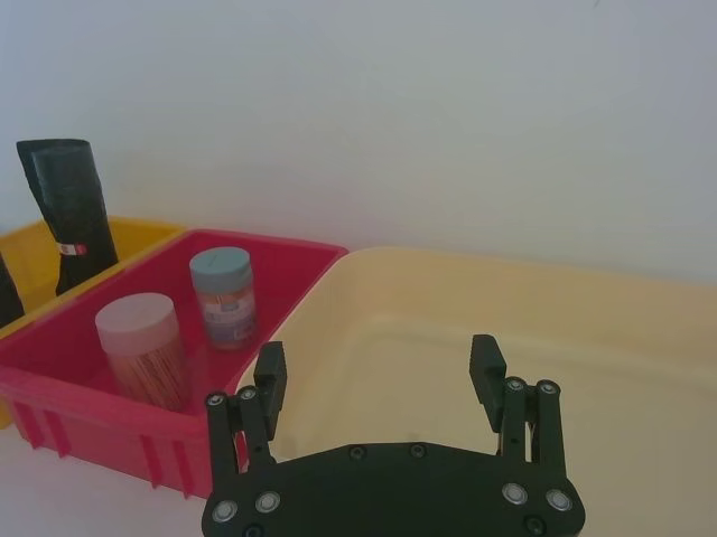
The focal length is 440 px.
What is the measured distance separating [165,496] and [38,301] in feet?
1.016

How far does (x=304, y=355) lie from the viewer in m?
0.320

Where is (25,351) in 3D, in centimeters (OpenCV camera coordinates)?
(-22.9, 5.7, 29.7)

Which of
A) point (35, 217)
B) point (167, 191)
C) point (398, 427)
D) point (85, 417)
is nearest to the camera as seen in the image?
point (85, 417)

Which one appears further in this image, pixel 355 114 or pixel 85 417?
pixel 355 114

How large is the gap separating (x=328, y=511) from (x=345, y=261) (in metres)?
0.297

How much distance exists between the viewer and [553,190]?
368 millimetres

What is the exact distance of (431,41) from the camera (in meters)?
0.347

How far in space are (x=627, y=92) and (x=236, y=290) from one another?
0.334m

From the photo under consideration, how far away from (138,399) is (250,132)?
0.879 ft

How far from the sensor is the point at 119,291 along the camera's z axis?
0.369 m

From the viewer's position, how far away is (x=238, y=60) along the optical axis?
407 mm

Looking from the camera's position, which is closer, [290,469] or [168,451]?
[290,469]

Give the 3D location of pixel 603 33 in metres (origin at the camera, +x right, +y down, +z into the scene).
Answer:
(0.172, -0.167, 0.309)

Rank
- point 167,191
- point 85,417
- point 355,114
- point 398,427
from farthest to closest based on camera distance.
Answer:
point 167,191 → point 355,114 → point 398,427 → point 85,417

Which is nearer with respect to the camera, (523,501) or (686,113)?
(523,501)

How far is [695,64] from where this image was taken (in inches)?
11.86

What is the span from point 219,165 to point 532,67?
31.5 cm

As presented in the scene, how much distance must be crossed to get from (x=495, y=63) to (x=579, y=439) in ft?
0.926

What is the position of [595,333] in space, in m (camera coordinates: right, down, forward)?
(0.195, 0.055, 0.363)

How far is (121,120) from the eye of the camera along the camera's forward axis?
18.93 inches

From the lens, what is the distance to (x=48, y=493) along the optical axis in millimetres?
267

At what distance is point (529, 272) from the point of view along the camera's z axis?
1.195ft
